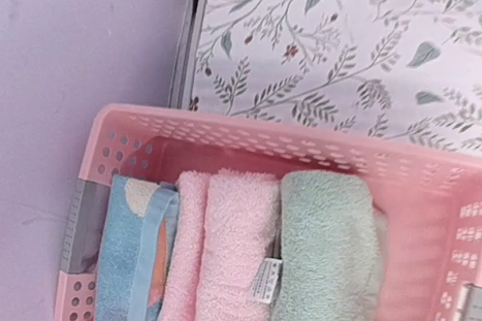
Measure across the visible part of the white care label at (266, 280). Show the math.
Actual span ~ 3.0 cm
Edges: (261, 302), (272, 258)
Span in pixels = sqrt((272 - 261)**2 + (302 - 258)**2) = 45 px
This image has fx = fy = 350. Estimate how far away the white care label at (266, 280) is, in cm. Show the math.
Distance = focal length * actual span / span in pixels = 350 * 3.0 / 45 = 23.3 cm
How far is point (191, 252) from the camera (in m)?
0.253
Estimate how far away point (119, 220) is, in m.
0.254
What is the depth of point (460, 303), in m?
0.164
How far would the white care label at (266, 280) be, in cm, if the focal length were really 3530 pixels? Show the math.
Distance = focal length * actual span / span in pixels = 3530 * 3.0 / 45 = 235.3 cm
